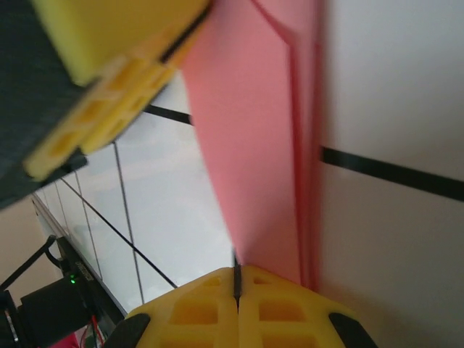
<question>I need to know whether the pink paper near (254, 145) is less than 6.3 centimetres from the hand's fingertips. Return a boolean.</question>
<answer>true</answer>
